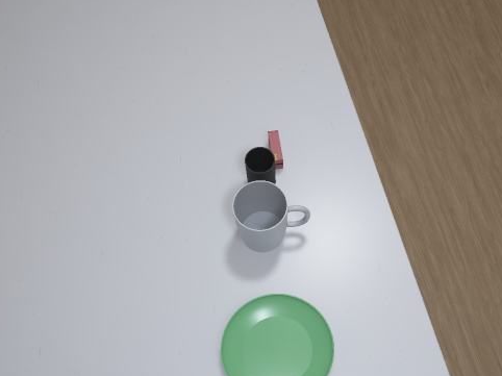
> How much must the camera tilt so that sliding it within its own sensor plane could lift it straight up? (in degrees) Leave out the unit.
64
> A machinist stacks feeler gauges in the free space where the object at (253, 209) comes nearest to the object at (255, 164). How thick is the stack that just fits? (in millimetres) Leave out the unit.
29
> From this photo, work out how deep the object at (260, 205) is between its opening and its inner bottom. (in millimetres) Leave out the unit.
110
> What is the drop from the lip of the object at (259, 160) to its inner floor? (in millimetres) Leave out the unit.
79
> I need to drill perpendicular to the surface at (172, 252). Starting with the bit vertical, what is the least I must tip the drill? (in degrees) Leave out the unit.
0
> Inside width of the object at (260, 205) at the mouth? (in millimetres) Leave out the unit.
86
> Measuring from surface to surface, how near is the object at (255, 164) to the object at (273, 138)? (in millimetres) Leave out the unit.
6
